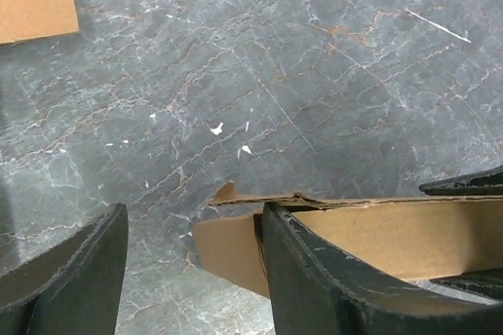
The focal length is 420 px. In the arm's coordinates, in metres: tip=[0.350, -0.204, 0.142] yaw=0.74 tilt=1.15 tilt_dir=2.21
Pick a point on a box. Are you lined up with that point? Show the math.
Box: pixel (426, 238)
Where the gripper would land if lowered straight down: (151, 240)
Error right in the image ≈ 0.089 m
Error up in the image ≈ -0.009 m
Image right, in the arm's axes = (cos(yaw), sin(yaw)) = (cos(0.74), sin(0.74)) = (0.738, 0.674)
Image up, in the arm's axes = (-sin(yaw), cos(yaw)) = (-0.674, 0.738)
Move = error right × image right + error up × image up = 0.089 × (0.738, 0.674) + (-0.009) × (-0.674, 0.738) = (0.072, 0.053) m
Goal = tip + move = (0.350, -0.204) + (0.072, 0.053) = (0.422, -0.151) m
Length of the move = √(0.072² + 0.053²) = 0.089 m
Lined up (within 0.02 m)? 0.089 ≥ 0.02, so no
